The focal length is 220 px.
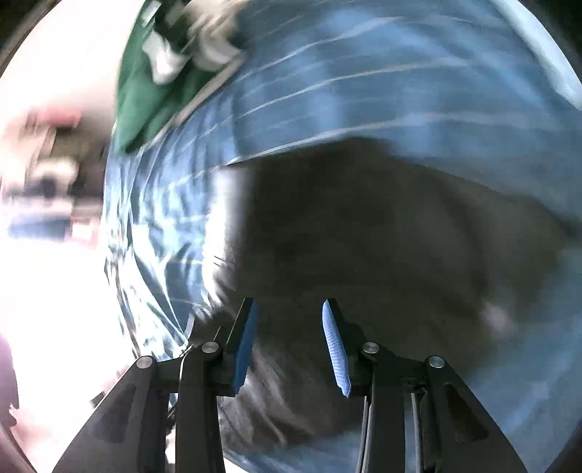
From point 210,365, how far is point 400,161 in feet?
0.504

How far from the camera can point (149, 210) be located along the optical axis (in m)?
0.286

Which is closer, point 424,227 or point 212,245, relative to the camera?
point 424,227

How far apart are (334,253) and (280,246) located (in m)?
0.043

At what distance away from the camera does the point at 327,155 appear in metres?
0.155

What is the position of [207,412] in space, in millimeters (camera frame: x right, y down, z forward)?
(-23, 44, 46)

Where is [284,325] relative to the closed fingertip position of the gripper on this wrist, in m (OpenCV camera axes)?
(-0.006, 0.023, 0.039)

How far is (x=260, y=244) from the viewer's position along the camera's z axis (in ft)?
0.596

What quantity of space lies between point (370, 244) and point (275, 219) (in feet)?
0.246

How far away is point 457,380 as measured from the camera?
0.052 meters

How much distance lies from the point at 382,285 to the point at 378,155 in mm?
88

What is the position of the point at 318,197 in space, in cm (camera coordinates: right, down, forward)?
(2.0, -3.8, 16.0)

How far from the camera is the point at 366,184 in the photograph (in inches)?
5.62

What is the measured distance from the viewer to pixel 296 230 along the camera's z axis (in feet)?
0.551

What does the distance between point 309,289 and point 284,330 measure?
0.130ft

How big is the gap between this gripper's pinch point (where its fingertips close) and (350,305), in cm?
4.4

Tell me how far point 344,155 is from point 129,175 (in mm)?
417

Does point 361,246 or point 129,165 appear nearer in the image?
point 361,246

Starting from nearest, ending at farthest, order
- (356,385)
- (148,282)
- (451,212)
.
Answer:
(356,385) < (451,212) < (148,282)

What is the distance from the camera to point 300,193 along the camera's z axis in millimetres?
167

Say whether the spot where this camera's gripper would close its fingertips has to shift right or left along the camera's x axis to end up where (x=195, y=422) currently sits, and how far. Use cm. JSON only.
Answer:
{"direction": "left", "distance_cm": 2.6}

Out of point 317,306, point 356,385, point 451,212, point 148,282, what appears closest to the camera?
point 356,385

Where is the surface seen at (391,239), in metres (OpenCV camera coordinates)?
(0.065, -0.006, 0.136)

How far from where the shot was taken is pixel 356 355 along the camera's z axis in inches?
2.88

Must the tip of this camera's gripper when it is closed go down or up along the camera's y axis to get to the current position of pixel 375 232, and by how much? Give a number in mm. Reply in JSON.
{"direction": "up", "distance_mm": 47}

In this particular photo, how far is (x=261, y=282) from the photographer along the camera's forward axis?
18.0cm

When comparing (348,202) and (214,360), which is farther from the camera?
(348,202)
